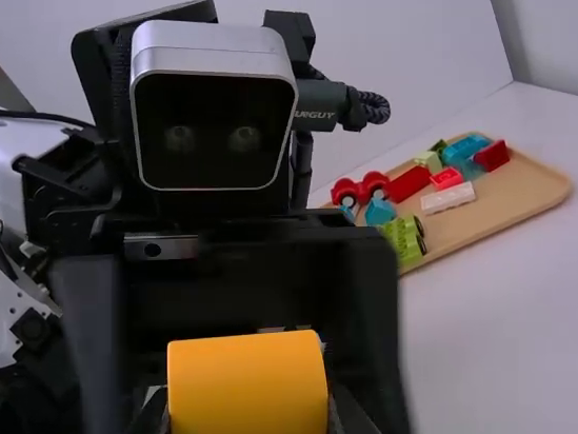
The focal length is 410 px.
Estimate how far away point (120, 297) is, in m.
0.12
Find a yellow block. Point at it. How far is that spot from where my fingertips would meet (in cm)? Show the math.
Where the fingertips would meet: at (252, 409), depth ≈ 9.5 cm
Yellow block: at (246, 394), depth ≈ 7.9 cm
Ahead = object depth - fingertip depth = 7.9 - 9.5 = -1.6 cm
Right of the fingertips ≈ -0.1 cm
Down from the fingertips ≈ -0.9 cm
Straight-line distance = √(ahead² + right² + down²) = √((-1.6)² + (-0.1)² + (-0.9)²) = 1.8 cm
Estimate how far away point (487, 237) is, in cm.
46.2
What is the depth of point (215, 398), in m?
0.08
